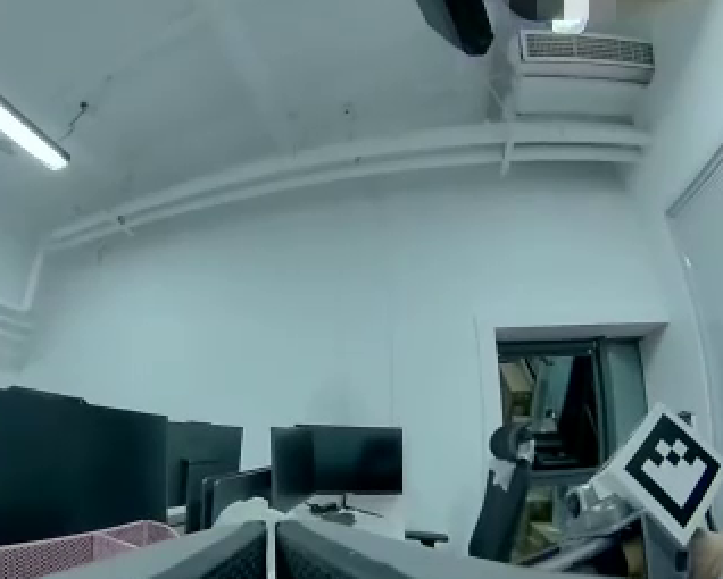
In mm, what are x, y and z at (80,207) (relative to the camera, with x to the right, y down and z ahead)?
(-2763, -986, 2773)

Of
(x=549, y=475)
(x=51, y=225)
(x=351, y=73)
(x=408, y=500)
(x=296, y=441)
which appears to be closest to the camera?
(x=296, y=441)

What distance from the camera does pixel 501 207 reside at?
2.427 metres

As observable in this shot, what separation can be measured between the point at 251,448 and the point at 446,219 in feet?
6.545

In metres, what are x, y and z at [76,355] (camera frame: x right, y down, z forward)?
(-2.521, 0.507, 2.336)

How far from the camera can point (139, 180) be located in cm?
278.7

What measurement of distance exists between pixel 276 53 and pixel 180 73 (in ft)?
2.166

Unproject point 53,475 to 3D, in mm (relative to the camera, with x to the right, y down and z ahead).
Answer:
(-379, 227, 273)

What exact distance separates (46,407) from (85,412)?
65 millimetres

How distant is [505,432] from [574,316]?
109.9 cm

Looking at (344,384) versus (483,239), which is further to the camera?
(483,239)

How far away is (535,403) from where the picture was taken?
296.2 cm

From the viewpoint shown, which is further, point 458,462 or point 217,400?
point 217,400

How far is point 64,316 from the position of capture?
2.532 meters

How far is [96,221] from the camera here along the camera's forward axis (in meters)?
2.364

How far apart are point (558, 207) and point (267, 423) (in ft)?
7.982

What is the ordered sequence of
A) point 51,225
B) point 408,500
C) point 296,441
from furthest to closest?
1. point 51,225
2. point 408,500
3. point 296,441

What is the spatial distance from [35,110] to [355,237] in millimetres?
2663

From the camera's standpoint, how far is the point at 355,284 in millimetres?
2296

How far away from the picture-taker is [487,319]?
6.723 ft

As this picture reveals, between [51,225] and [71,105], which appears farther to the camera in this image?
[51,225]

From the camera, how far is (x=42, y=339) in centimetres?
245.1

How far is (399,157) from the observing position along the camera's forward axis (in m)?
2.319
